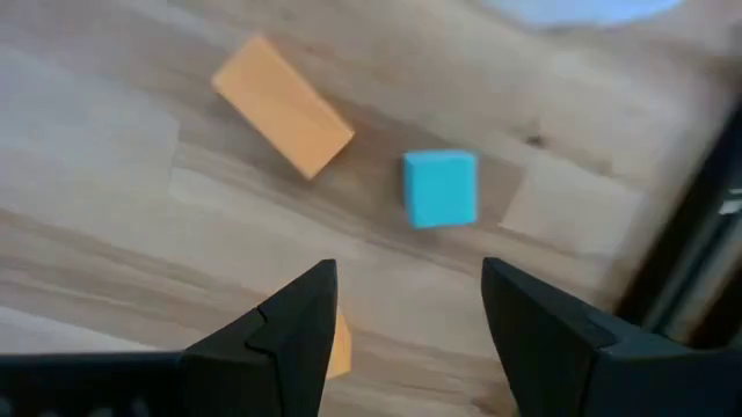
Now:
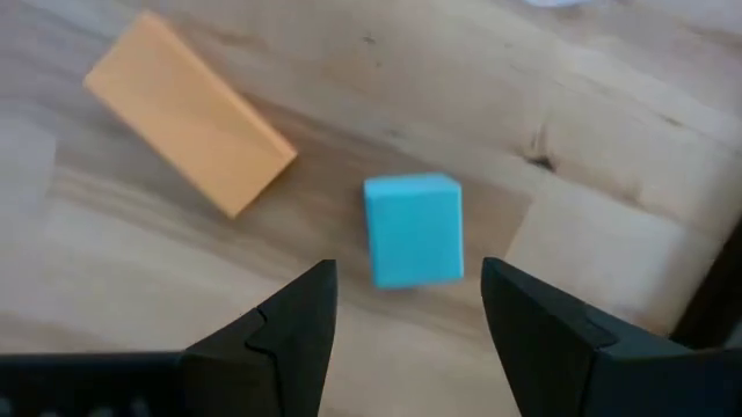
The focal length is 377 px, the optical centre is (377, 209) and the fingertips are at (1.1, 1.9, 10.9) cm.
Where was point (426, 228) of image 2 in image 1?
[451, 184]
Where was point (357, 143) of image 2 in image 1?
[399, 125]
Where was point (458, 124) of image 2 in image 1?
[473, 112]
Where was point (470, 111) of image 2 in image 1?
[482, 103]
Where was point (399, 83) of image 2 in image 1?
[431, 82]
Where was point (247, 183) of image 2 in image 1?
[320, 154]
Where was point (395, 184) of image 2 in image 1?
[427, 156]
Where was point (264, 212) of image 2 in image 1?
[329, 177]
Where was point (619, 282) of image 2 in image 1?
[596, 235]
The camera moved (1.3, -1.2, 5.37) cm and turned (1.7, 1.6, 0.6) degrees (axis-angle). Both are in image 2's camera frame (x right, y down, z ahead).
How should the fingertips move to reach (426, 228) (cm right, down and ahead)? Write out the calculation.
In image 1: (451, 184)
Lens distortion: small
With the camera's turn undone = (451, 184) rotated by (-1.7, -1.6, -0.6) degrees = (440, 195)
Disparity in y = 195 - 228 = -33 px
Pixels from centre = 195 - 209 = -14 px
Depth = (focal length * move down - pixels from centre * move ahead) / disparity = (377 * (-1.2) - (-14) * 5.37) / (-33) = (-452.4 - (-75.18)) / (-33) = -377.22 / (-33) = 11.4 cm
Right of the camera = (x - centre x) * depth / focal length = (426 - 377) * 11.4 / 377 = 1.5 cm
Down from the camera = (y - centre y) * depth / focal length = (228 - 209) * 11.4 / 377 = 0.6 cm
Offset = (right, down, depth) - fingertips = (1.5, 0.6, 11.4) - (1.1, 1.9, 10.9) = (0.4, -1.3, 0.5) cm
Would closing now pinch that exact spot? maybe
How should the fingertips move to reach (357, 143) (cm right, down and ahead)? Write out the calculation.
In image 1: (399, 125)
Lens distortion: small
With the camera's turn undone = (399, 125) rotated by (-1.7, -1.6, -0.6) degrees = (388, 137)
Disparity in x = 388 - 357 = 31 px
Pixels from centre = 388 - 377 = 11 px
Depth = (focal length * move right - pixels from centre * move ahead) / disparity = (377 * 1.3 - 11 * 5.37) / 31 = (490.1 - 59.07) / 31 = 431.03 / 31 = 13.9 cm
Right of the camera = (x - centre x) * depth / focal length = (357 - 377) * 13.9 / 377 = -0.7 cm
Down from the camera = (y - centre y) * depth / focal length = (143 - 209) * 13.9 / 377 = -2.4 cm
Offset = (right, down, depth) - fingertips = (-0.7, -2.4, 13.9) - (1.1, 1.9, 10.9) = (-1.8, -4.3, 3.0) cm
Would closing now pinch that exact spot? no
